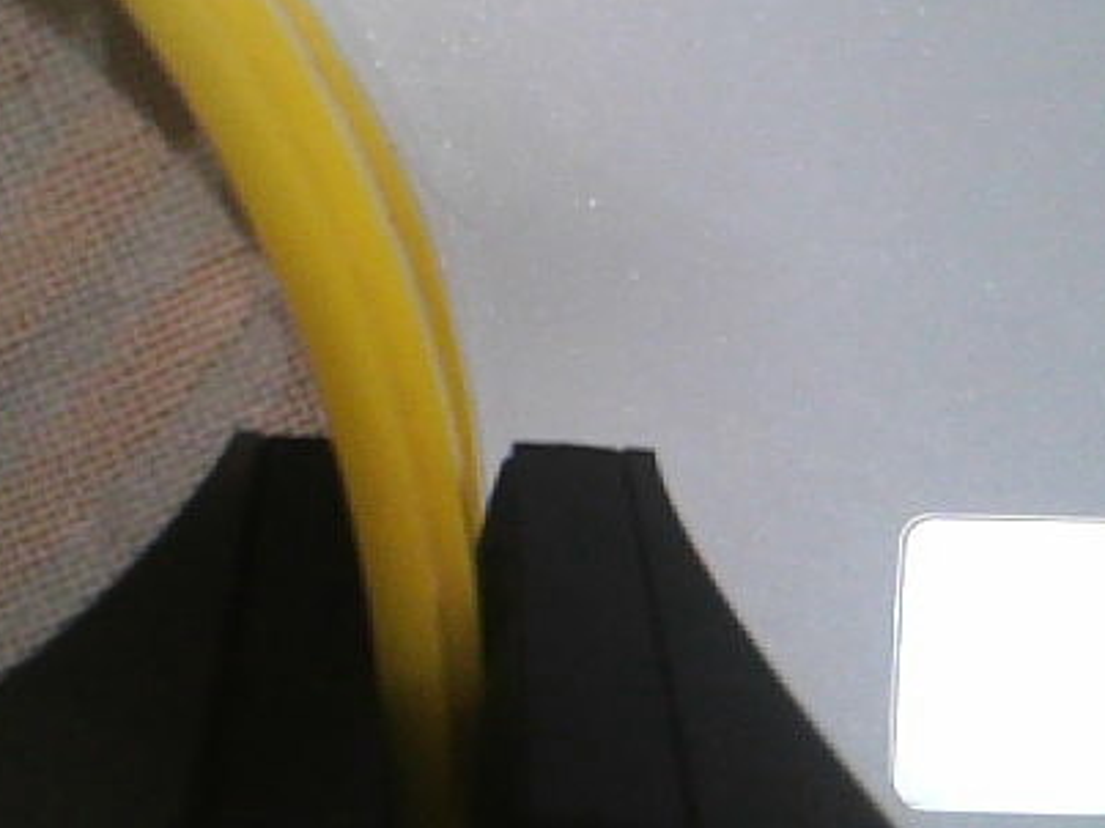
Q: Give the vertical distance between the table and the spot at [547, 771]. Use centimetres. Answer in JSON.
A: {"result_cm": 8.3}
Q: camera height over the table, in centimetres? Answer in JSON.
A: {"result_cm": 15.5}
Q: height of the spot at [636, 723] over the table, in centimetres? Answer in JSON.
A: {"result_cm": 7.9}
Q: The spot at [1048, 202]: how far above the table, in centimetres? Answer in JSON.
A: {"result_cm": 0.0}
